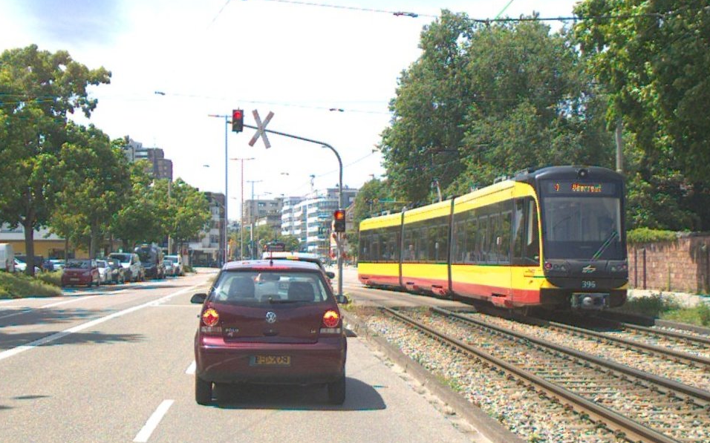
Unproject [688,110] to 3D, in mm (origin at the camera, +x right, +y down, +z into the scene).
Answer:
(8923, -2821, 32806)

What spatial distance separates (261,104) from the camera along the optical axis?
41.7m

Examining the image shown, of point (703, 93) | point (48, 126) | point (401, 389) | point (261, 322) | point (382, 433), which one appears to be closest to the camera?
point (382, 433)

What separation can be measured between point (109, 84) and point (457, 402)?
5303cm

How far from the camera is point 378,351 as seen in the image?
67.1ft

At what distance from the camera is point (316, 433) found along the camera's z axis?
1046 centimetres

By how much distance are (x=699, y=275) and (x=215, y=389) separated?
105 feet

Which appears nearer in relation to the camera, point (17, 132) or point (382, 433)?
point (382, 433)

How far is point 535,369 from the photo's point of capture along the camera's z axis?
17.6 metres

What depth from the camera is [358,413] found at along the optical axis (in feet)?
39.1

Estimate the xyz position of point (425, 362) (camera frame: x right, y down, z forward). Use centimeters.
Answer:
(100, 191, 1709)

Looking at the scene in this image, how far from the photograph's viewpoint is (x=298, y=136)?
41944 mm

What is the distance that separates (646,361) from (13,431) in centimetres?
1128

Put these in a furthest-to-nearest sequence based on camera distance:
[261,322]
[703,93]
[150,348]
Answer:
[703,93] → [150,348] → [261,322]

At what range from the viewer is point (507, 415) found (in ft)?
37.0

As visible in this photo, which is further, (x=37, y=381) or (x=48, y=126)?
(x=48, y=126)

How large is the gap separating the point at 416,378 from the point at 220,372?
4432 mm

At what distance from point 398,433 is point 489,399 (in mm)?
3083

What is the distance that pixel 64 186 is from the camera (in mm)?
60978

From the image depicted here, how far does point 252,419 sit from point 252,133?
101 ft

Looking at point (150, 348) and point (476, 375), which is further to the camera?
point (150, 348)

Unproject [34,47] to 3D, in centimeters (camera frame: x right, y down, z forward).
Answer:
(-1630, -847, 6035)

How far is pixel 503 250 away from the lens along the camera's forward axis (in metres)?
30.6
